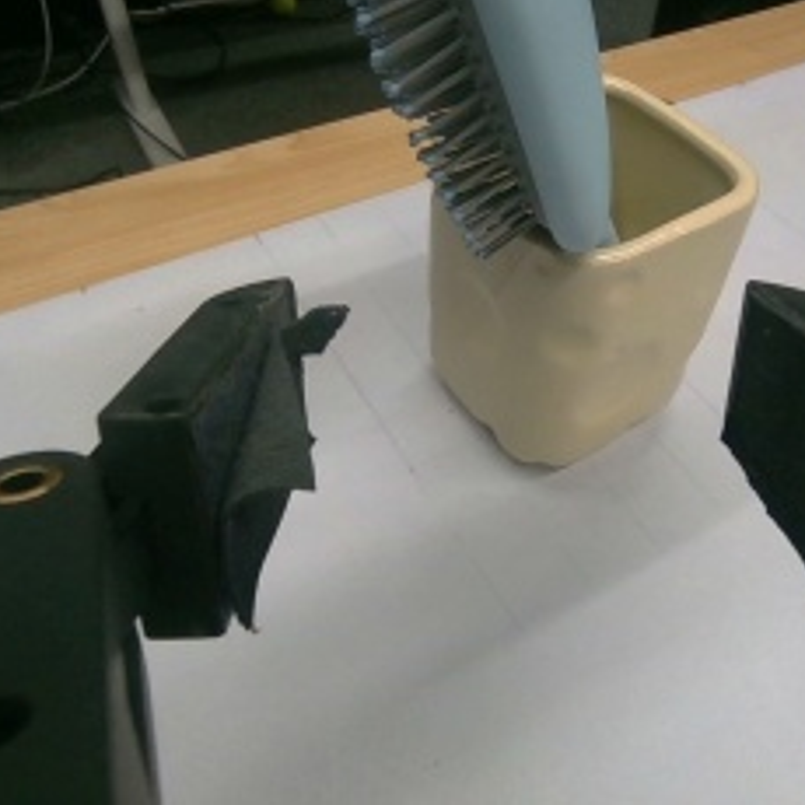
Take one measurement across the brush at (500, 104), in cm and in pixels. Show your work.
Real span: about 4.2 cm
Edges: (399, 114), (601, 96)
Apparent span = sqrt((601 - 399)^2 + (114 - 96)^2) = 203 px
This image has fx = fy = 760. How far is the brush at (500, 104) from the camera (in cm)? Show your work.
Depth = focal length * real span / apparent span = 760 * 4.2 / 203 = 15.7 cm
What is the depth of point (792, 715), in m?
0.235
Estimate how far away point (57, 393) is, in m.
0.294
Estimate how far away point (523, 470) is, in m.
0.286
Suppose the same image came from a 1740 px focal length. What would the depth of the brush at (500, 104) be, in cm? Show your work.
Depth = focal length * real span / apparent span = 1740 * 4.2 / 203 = 36.0 cm
